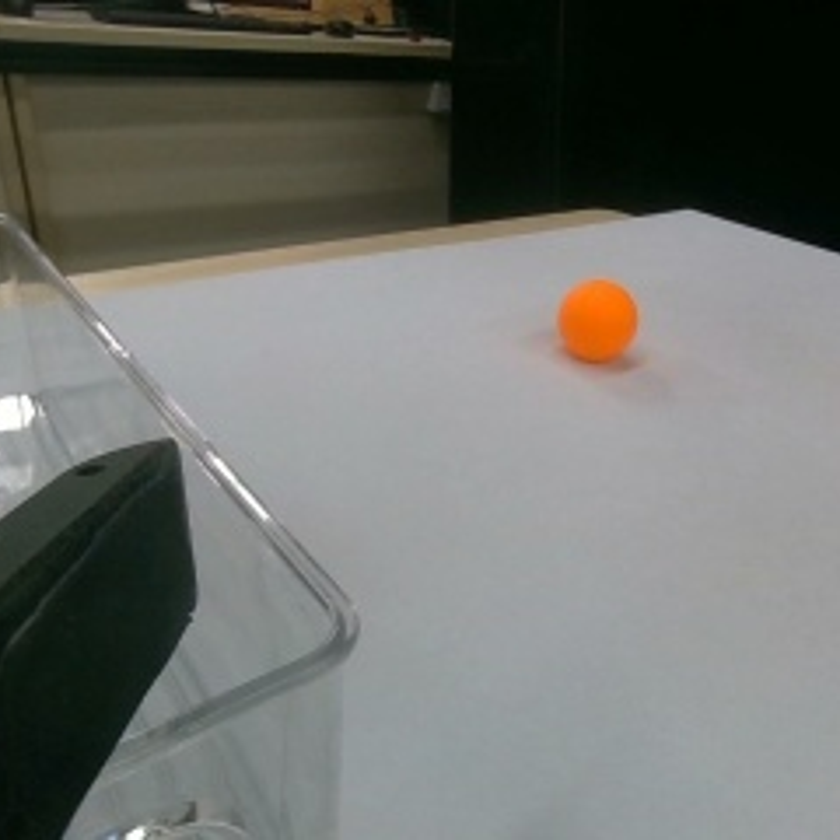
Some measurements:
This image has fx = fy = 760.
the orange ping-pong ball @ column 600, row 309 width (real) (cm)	3.7
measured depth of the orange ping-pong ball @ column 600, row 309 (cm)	36.8
